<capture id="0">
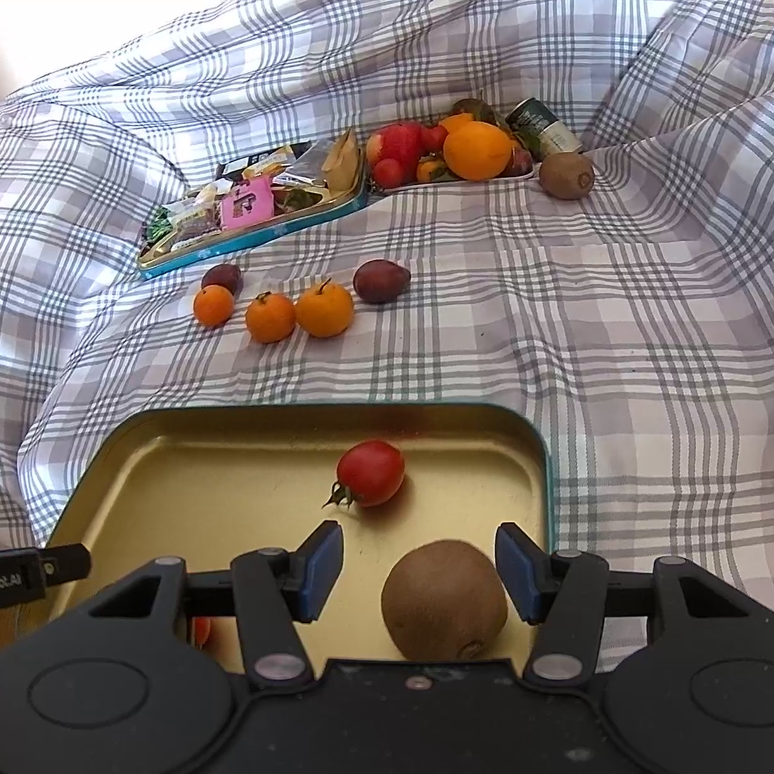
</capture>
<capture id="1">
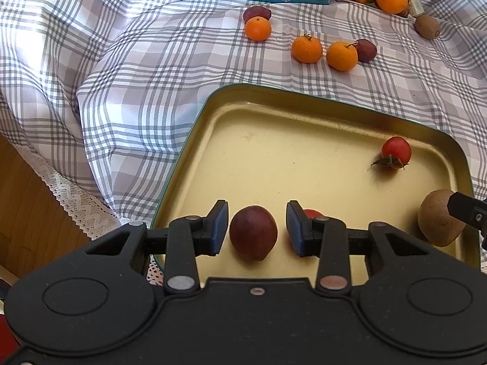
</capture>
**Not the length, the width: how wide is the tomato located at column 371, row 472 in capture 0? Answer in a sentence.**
That'd be about 37 millimeters.

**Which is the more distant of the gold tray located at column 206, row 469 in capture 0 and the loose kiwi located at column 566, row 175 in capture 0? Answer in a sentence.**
The farther one is the loose kiwi.

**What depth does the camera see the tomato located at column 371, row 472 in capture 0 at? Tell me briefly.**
Looks like 248 millimeters.

